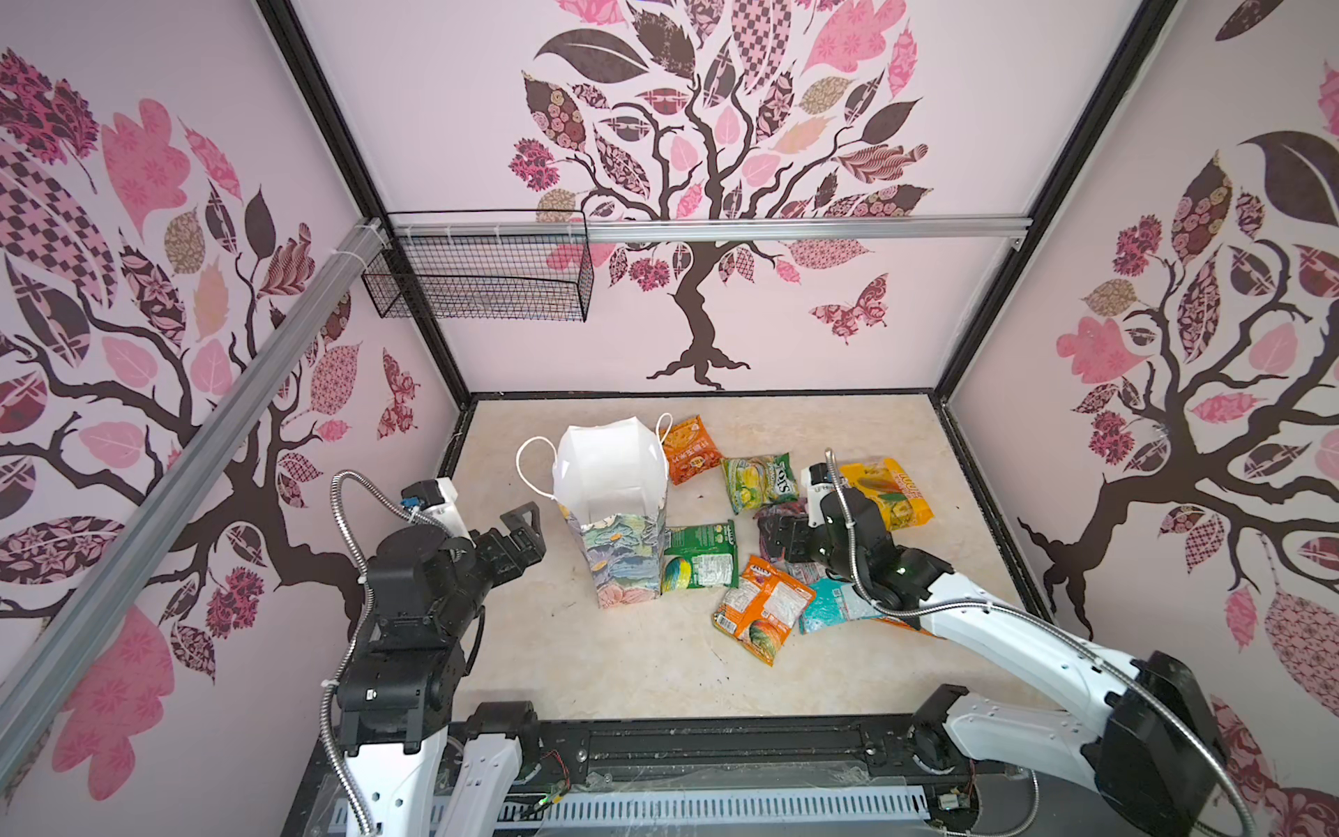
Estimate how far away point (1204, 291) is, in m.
0.658
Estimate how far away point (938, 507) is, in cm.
102.5
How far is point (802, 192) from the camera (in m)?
0.912
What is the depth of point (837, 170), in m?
0.885
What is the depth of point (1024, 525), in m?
1.015
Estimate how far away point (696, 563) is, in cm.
91.5
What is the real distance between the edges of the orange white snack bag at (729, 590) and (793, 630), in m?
0.124
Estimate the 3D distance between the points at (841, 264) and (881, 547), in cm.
65.0
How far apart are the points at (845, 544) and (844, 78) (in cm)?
70.0
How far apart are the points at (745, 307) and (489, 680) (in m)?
0.866
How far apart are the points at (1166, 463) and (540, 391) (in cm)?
119.5
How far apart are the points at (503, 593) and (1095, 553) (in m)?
1.008
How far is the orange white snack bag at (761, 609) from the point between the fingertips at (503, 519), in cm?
45.6
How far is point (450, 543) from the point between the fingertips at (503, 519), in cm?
20.5
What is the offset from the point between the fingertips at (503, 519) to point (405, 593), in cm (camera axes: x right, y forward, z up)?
-0.2, -23.1, -2.8
